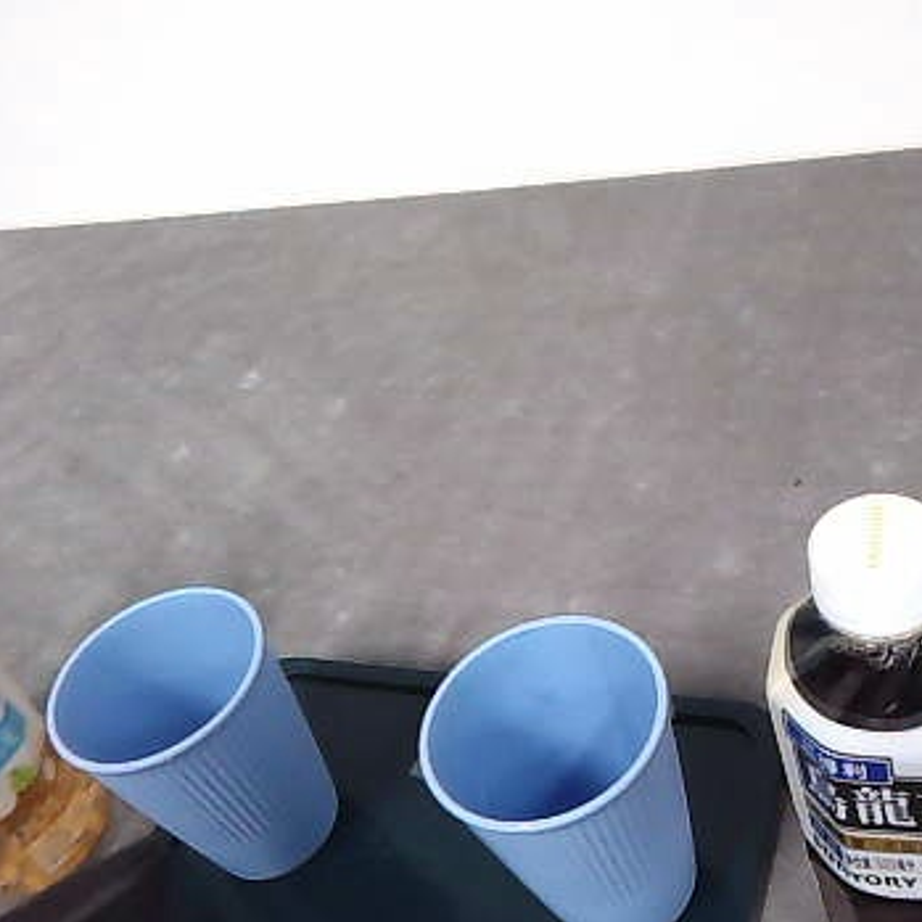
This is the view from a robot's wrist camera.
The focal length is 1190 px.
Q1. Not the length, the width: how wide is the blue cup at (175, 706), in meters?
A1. Something like 0.074 meters.

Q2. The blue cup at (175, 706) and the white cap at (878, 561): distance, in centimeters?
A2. Somewhere around 31.8 centimeters.

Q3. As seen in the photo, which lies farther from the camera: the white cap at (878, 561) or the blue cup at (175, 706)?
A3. It would be the blue cup.

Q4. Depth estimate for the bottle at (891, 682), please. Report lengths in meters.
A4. I'd say 0.272 meters.

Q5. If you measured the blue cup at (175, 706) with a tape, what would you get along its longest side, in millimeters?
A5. I'd guess 118 millimeters.

